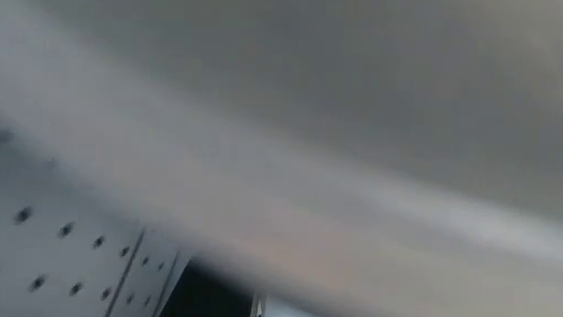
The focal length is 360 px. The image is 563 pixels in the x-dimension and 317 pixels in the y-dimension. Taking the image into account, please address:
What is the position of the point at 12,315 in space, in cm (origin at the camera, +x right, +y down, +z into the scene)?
(-11.0, 6.4, 15.4)

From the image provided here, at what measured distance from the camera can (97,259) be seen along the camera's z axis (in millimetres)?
196

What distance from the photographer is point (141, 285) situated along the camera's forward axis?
23.9 centimetres

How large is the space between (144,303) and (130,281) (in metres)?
0.029

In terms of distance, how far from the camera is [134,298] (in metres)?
0.235

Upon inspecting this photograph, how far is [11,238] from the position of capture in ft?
0.484

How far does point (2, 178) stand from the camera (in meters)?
0.140

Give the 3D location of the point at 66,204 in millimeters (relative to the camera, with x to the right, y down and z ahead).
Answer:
(-97, 21, 170)

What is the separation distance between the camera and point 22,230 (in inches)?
5.97

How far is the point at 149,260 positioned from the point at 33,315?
0.083 m

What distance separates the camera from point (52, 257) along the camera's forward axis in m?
0.168

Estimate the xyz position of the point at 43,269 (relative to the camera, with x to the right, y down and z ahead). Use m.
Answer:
(-0.104, 0.049, 0.165)

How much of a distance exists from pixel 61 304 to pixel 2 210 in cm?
6.2

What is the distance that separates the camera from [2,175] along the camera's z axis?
0.139m

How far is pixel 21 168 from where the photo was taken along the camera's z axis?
0.480ft
